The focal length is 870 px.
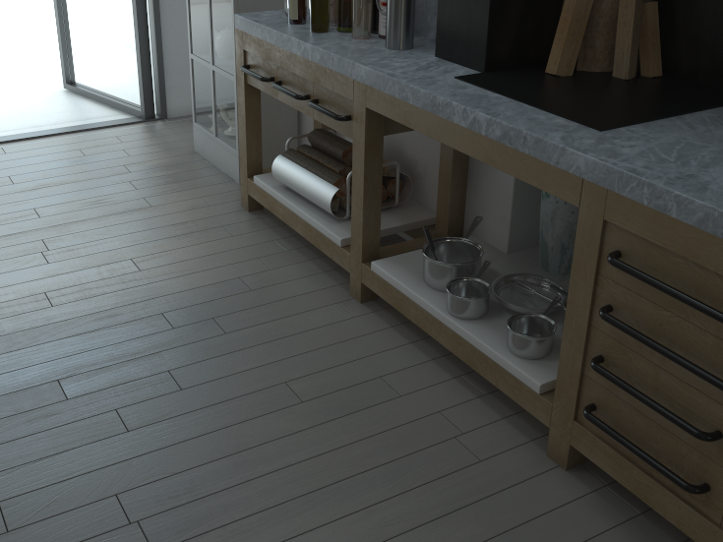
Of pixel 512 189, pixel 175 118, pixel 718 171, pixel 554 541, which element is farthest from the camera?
pixel 175 118

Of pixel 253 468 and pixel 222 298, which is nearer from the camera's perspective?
pixel 253 468

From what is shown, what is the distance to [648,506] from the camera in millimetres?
2524

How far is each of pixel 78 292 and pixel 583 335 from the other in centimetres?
208

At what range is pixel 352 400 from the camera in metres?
2.93

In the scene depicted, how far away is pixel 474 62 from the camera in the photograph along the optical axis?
305cm

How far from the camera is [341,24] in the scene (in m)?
3.58

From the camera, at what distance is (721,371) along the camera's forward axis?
2084 millimetres

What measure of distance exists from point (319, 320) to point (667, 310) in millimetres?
1518

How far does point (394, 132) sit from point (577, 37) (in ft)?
2.55

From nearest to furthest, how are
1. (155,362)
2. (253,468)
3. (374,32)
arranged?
1. (253,468)
2. (155,362)
3. (374,32)

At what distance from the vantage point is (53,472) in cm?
256

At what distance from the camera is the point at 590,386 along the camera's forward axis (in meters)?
2.48

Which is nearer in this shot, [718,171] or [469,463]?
[718,171]

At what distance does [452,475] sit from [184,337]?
3.87 feet

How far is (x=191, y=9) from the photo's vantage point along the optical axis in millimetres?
19767

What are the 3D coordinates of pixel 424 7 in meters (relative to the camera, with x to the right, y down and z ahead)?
(0.26, -1.07, 3.50)

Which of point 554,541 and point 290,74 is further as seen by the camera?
point 290,74

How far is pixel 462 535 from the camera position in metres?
2.40

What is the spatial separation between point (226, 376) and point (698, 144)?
5.52 ft

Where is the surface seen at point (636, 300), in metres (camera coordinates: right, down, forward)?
(0.70, 0.07, 2.25)

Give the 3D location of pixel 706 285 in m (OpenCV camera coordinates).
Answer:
(0.80, 0.03, 2.06)

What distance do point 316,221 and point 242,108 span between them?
78cm
